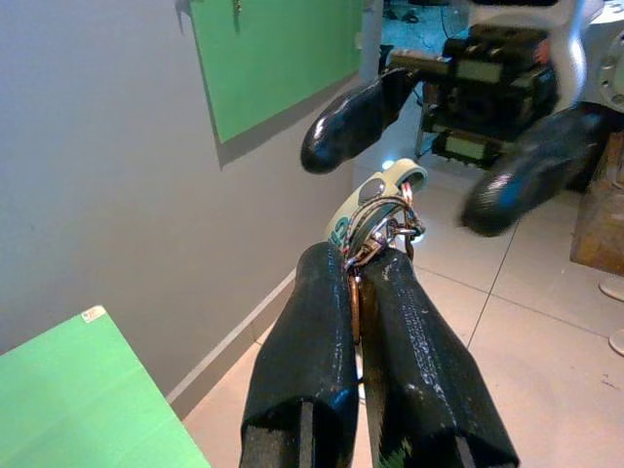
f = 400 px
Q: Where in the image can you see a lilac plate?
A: lilac plate not visible
